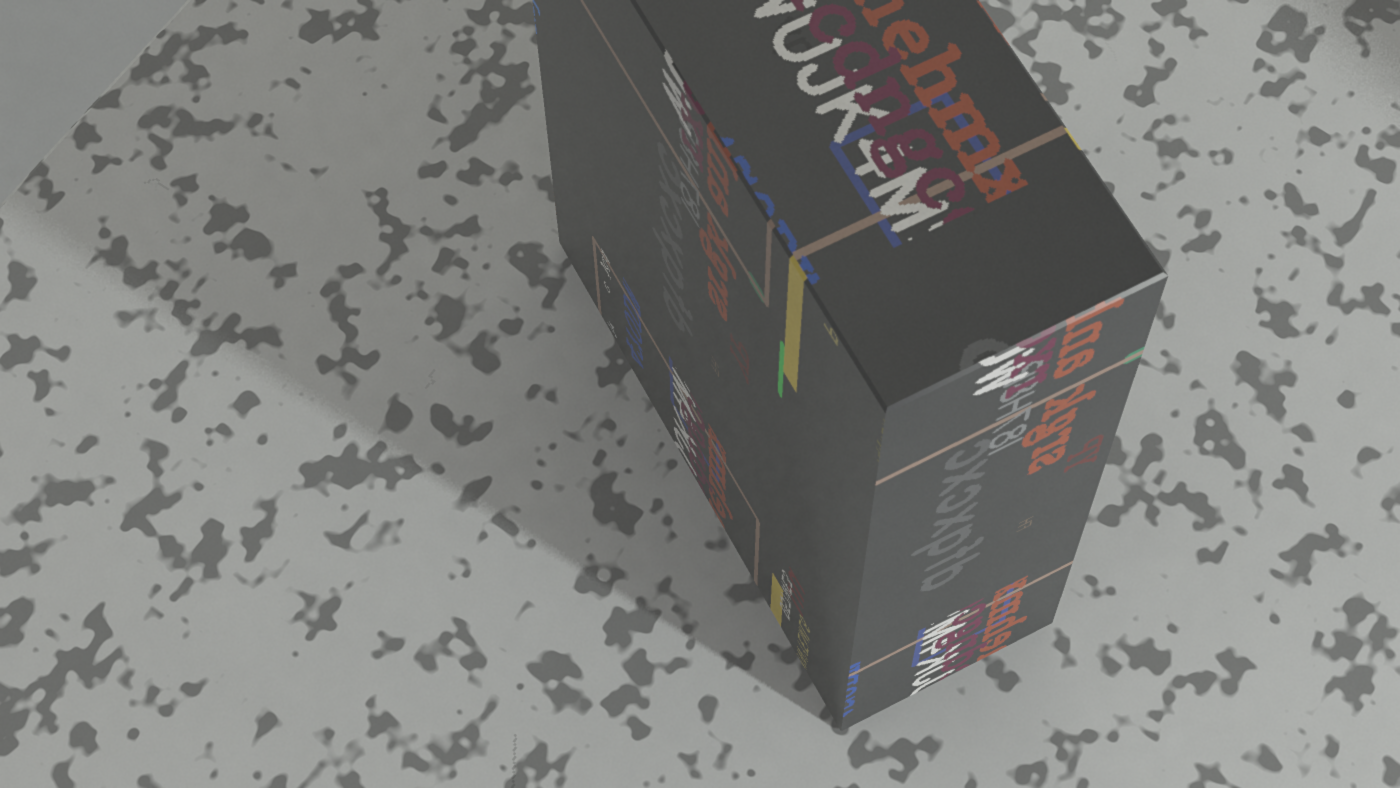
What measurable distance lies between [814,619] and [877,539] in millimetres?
87

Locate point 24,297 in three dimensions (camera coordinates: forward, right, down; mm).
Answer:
(723, -188, -27)

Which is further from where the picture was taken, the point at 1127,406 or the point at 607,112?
the point at 1127,406

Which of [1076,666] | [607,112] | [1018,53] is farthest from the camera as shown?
[1018,53]

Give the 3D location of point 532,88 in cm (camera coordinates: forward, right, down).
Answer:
(75.1, -4.9, -8.8)

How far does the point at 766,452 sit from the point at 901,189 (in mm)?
107

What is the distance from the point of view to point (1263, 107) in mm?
747

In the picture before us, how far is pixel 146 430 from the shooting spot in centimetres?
70.5

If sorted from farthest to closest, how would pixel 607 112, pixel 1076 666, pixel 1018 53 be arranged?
pixel 1018 53
pixel 1076 666
pixel 607 112

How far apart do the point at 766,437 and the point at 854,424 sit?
0.080 meters

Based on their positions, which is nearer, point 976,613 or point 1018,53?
point 976,613

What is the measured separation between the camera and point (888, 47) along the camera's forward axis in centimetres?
52.7

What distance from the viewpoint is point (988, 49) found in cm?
52.7

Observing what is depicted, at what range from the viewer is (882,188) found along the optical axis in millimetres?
513

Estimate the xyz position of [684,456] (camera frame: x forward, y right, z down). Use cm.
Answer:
(69.7, -0.4, 1.7)

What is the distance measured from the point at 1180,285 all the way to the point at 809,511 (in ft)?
0.597

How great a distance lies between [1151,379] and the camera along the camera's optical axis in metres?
0.710

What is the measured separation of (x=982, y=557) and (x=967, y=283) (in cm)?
11.4

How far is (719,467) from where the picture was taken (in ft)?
2.167

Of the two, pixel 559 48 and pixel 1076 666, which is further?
pixel 1076 666

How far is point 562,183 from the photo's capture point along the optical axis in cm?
68.6

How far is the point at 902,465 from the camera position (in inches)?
20.53

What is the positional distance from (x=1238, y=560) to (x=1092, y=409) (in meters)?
0.155
